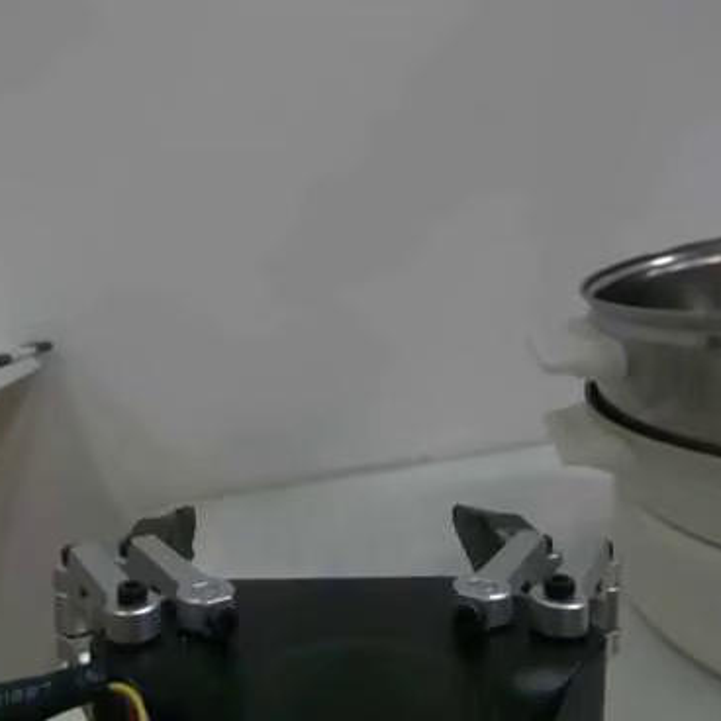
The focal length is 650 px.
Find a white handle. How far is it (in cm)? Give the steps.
Position in the image: (575, 351)
Endpoints: (531, 348), (622, 348)
Span in pixels = 622 - 531 = 91 px
Real span ≈ 5.0 cm
Depth = focal length · real span / span in pixels = 650 · 5.0 / 91 = 35.7 cm
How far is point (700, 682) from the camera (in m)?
0.366
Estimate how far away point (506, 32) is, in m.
0.634
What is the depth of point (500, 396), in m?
0.720
